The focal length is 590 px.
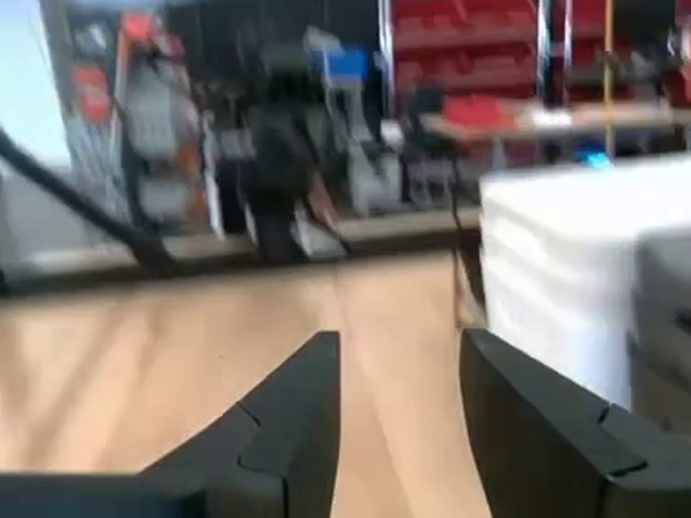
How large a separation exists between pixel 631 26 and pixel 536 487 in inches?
162.35

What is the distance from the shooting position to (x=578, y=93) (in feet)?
13.080

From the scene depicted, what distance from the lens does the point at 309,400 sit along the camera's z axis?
7.6cm

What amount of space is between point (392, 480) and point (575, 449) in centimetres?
31.1

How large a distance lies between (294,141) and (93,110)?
7.704 feet

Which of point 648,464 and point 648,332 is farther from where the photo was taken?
point 648,332

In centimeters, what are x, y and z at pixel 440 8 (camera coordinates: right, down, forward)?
(62.0, -164.3, 384.5)

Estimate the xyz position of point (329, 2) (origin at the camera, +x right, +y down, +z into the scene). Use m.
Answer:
(-0.108, -1.657, 3.790)

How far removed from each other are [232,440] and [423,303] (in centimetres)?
55.1

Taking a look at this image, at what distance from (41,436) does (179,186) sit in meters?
2.457

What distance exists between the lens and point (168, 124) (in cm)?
266.0

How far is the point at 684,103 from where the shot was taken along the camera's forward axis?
2674 millimetres

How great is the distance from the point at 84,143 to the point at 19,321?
7.294 feet

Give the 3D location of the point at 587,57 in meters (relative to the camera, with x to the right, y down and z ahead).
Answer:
(1.631, -1.356, 3.953)

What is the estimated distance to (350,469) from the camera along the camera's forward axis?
0.367m

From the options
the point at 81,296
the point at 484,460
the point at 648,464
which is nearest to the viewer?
the point at 648,464

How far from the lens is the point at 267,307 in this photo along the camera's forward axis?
2.053ft

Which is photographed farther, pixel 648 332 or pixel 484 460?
pixel 648 332

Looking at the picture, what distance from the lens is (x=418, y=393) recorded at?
17.51 inches

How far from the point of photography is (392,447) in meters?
0.384

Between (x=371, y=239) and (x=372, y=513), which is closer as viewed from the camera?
(x=372, y=513)

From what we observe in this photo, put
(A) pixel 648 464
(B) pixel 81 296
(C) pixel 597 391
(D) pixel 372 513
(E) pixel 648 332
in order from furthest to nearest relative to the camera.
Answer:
(B) pixel 81 296
(D) pixel 372 513
(C) pixel 597 391
(E) pixel 648 332
(A) pixel 648 464

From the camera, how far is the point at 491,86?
4010mm
